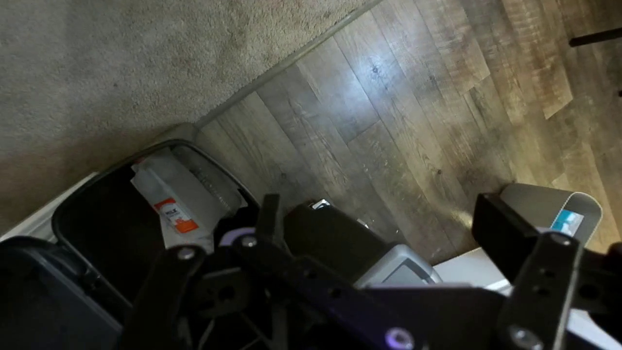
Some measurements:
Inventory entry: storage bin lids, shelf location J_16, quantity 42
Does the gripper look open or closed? Open
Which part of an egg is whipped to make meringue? The egg white
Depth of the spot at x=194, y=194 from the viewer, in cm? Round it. Roughly 89 centimeters.
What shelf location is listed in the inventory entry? J_16
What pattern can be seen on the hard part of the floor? It has a wood-grain pattern laid out in long planks.
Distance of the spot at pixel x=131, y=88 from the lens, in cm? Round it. Looks like 101 centimeters.
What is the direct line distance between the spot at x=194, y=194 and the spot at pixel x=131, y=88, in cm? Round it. Around 38 centimeters, point to point.
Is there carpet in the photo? Yes, there is.
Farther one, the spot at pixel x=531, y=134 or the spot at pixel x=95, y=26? The spot at pixel x=531, y=134 is more distant.
